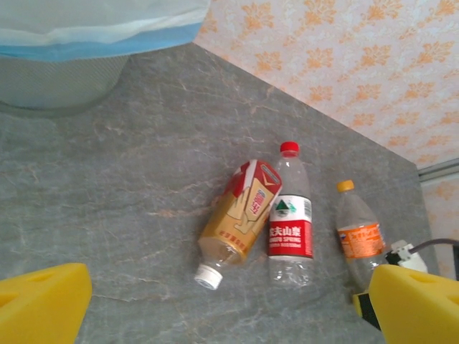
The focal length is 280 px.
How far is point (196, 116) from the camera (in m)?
0.446
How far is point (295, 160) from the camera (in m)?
0.463
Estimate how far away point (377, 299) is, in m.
0.090
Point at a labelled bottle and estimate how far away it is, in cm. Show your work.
Position in the image: (357, 225)
Edges: (340, 240), (379, 228)
Size in pixels = √((379 - 340)² + (240 - 228)²) = 41 px
True size ≈ 7.0 cm
Distance = focal length · true size / size in pixels = 280 · 7.0 / 41 = 47.8 cm
